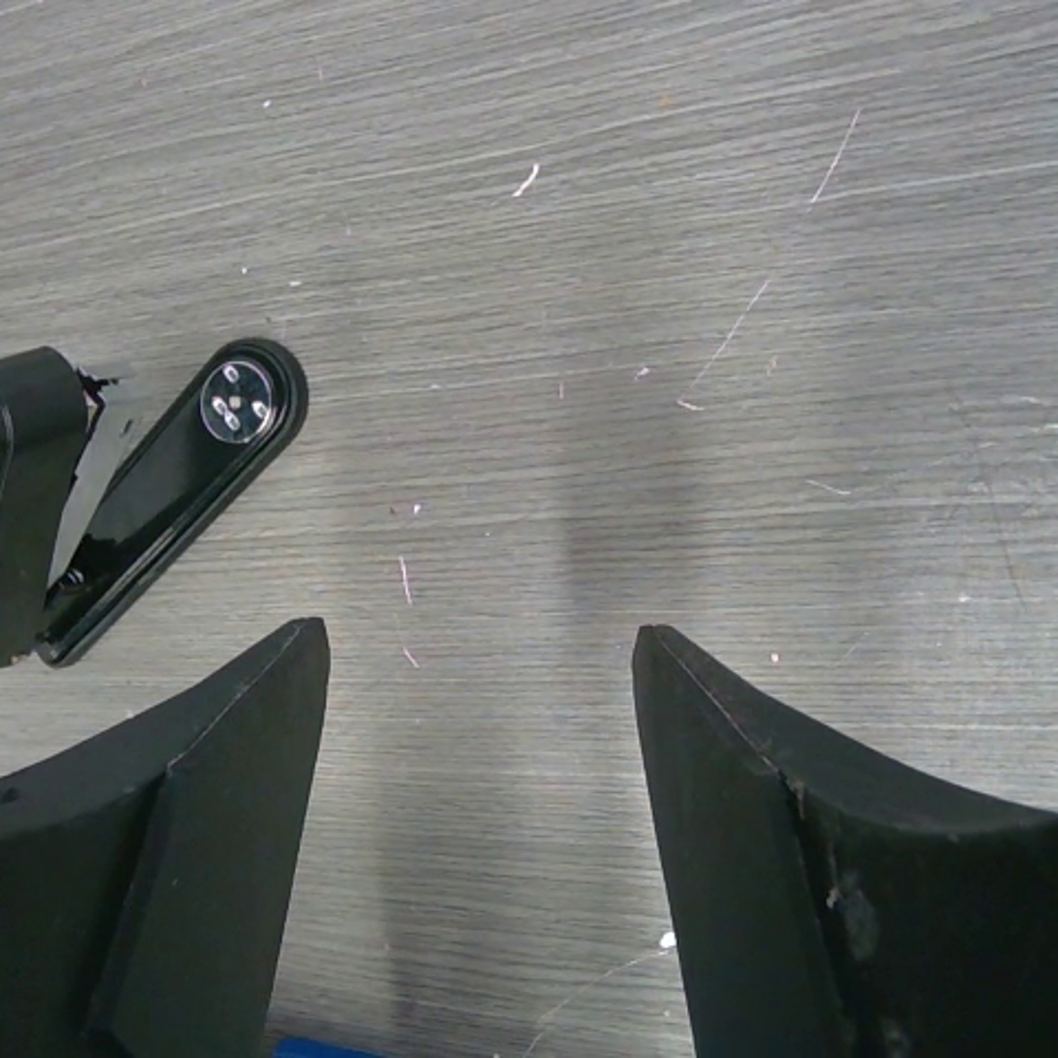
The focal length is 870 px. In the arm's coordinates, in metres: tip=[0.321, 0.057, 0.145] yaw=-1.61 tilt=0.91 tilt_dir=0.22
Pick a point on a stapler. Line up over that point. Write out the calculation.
Stapler: pixel (69, 523)
Going straight down, the gripper lands at: (611, 593)
Gap right in the image ≈ -0.163 m
Gap up in the image ≈ 0.022 m
Image right, in the arm's axes = (cos(yaw), sin(yaw)) = (cos(-1.61), sin(-1.61)) = (-0.039, -0.999)
Image up, in the arm's axes = (-sin(yaw), cos(yaw)) = (0.999, -0.039)
Move = gap right * image right + gap up * image up = -0.163 * (-0.039, -0.999) + 0.022 * (0.999, -0.039) = (0.028, 0.162) m
New position = tip + move = (0.321, 0.057) + (0.028, 0.162) = (0.349, 0.219) m
Distance to move = sqrt(0.028^2 + 0.162^2) = 0.164 m
Lined up before moving (within 0.02 m)? 0.164 >= 0.02, so no
